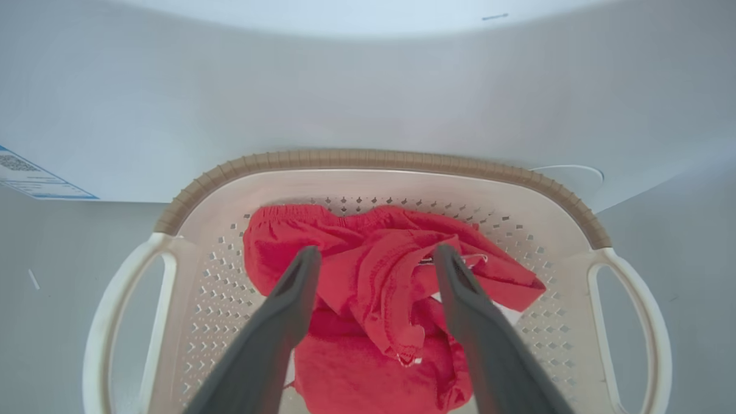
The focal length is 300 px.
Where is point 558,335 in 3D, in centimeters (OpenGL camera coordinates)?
(12.7, -8.5, -18.5)

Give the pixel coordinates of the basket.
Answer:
(377, 159)

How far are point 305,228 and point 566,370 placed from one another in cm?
19.1

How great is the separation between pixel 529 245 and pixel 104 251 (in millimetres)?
402

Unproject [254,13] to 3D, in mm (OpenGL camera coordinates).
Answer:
(-48, 83, -132)

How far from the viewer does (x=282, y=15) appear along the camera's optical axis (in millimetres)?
133

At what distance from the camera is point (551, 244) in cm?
19.6

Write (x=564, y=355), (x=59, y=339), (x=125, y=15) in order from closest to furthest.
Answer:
(x=125, y=15)
(x=564, y=355)
(x=59, y=339)

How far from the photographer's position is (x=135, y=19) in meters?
0.132

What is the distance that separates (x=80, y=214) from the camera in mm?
314

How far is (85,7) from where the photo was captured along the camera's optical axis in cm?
12.5

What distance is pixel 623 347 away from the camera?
1.099 feet

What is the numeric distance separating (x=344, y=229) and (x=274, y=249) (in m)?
0.048

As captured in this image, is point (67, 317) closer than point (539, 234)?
No

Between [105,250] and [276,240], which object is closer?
[276,240]

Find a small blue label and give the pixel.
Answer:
[24,171]

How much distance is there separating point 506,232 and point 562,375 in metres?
0.099

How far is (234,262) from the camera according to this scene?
20.7cm

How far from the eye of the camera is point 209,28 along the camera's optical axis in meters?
0.137
